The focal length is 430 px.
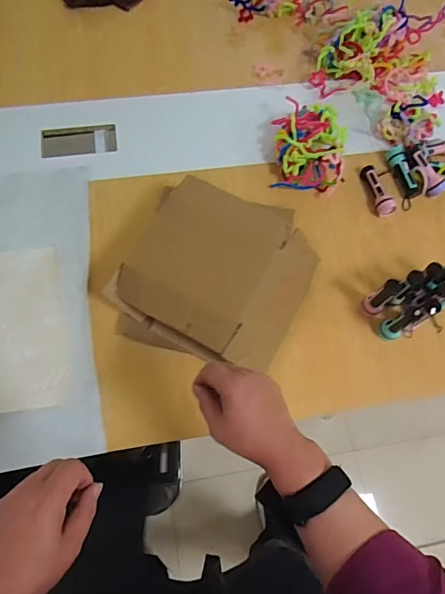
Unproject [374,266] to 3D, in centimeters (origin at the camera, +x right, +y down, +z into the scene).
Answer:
(28.2, -5.6, 79.0)

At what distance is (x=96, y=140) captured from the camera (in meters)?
0.878

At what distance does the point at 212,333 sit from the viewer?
2.095ft

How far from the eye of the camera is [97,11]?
3.265 ft

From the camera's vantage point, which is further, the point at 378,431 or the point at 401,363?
the point at 378,431

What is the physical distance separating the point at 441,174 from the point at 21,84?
904 mm

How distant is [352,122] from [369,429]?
970 millimetres

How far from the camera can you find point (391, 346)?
733 millimetres

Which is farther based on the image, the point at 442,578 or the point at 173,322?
the point at 173,322

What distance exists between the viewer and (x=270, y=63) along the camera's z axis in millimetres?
958

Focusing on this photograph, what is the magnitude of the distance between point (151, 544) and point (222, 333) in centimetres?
92.1

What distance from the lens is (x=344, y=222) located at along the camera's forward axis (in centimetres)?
81.7

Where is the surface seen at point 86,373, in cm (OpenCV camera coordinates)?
(-22.2, 12.6, 69.5)

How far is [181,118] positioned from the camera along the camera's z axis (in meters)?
0.876

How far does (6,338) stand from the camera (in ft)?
2.327

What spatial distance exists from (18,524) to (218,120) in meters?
0.777

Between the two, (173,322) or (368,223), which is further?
(368,223)

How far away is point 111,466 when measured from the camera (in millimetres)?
876

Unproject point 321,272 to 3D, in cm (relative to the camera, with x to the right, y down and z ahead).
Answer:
(18.0, -4.4, 77.2)

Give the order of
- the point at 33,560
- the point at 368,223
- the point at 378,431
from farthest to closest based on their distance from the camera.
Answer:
1. the point at 378,431
2. the point at 368,223
3. the point at 33,560

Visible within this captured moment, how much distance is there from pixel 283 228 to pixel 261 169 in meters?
0.207

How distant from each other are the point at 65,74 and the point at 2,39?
0.156m

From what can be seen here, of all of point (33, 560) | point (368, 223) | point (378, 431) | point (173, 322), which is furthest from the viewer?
point (378, 431)
